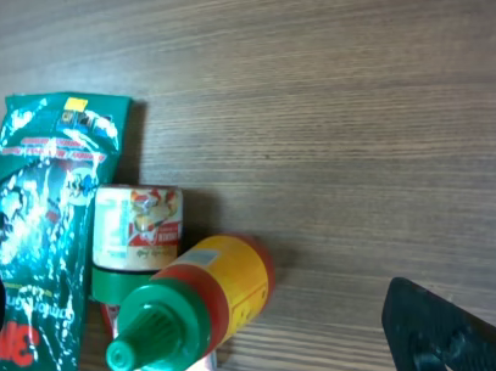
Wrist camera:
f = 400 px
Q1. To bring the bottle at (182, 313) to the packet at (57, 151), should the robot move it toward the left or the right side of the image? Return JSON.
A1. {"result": "left"}

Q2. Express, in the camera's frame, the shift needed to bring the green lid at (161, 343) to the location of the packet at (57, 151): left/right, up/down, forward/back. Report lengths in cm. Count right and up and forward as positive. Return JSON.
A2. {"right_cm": -11, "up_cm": 8, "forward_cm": 19}

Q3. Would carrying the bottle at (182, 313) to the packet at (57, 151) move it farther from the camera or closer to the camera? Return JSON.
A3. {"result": "farther"}

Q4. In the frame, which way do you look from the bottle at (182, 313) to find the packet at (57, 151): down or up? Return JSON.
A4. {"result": "up"}

